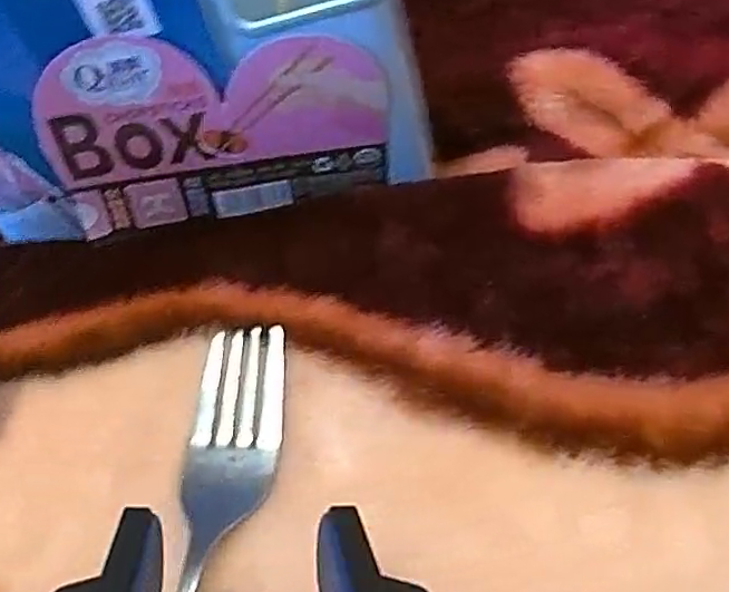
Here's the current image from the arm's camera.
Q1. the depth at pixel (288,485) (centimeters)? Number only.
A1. 15.7

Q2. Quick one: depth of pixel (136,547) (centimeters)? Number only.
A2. 10.0

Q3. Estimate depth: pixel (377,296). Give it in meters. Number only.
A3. 0.196

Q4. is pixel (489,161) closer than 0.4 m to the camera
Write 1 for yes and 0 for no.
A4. 1

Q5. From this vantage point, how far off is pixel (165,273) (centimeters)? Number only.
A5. 21.9

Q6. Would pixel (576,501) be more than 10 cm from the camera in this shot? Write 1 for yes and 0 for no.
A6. 1

